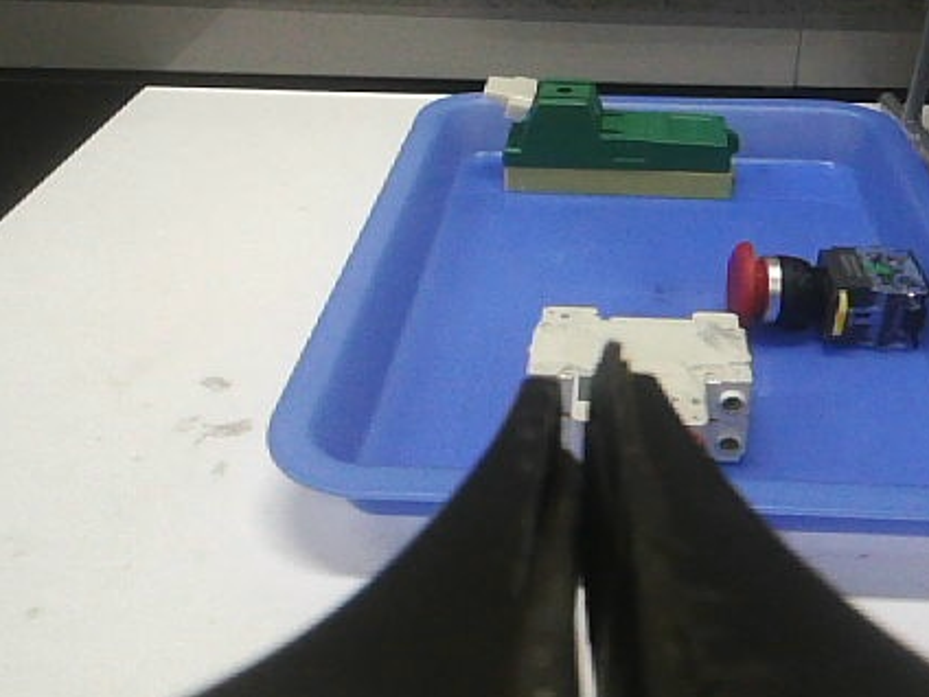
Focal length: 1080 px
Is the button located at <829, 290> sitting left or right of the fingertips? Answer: Right.
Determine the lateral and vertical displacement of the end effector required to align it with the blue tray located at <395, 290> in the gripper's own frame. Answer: Left: 7.7 cm, then down: 11.5 cm.
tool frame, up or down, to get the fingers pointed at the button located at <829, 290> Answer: Down.
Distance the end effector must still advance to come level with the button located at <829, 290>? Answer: 29.2 cm.
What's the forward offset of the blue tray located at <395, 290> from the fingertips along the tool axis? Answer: 31.2 cm.
